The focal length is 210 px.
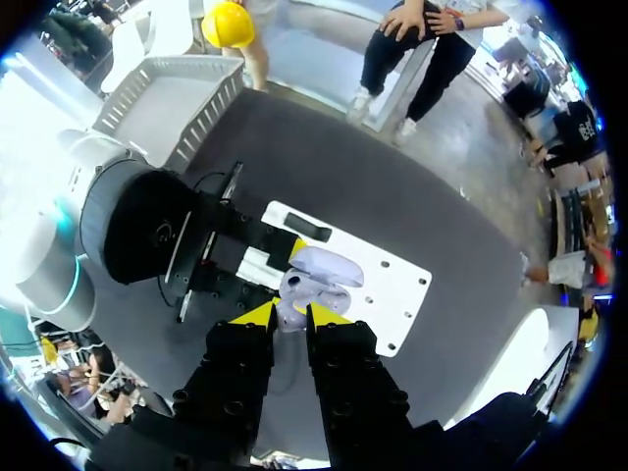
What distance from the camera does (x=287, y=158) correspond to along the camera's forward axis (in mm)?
316

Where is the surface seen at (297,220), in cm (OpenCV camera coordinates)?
(-0.5, -1.3, 27.8)

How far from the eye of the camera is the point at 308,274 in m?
0.126

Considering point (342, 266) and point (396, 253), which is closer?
point (342, 266)

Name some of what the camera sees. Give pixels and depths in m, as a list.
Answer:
- open case (329, 270): 0.119 m

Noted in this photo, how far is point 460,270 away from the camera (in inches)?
11.69

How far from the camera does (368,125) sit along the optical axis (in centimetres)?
109.8

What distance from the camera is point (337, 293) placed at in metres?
0.129

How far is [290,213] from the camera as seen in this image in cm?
28.0

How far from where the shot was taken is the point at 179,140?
0.809ft

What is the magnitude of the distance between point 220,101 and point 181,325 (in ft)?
1.278

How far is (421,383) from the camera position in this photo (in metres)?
0.270

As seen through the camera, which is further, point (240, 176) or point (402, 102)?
point (402, 102)

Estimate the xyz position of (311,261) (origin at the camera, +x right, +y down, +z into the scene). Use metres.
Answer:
(0.006, 0.018, 0.120)

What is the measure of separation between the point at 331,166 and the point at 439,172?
1146 millimetres

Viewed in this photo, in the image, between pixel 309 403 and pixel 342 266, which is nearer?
pixel 342 266

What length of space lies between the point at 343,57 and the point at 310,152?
1.034m

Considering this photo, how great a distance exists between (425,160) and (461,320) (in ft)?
3.597
